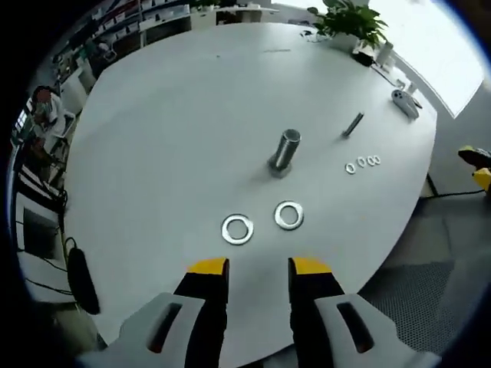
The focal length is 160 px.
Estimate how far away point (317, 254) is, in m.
0.174
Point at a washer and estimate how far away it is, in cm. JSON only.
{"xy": [234, 218], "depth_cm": 18.3}
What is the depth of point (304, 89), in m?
0.297
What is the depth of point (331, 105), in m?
0.285
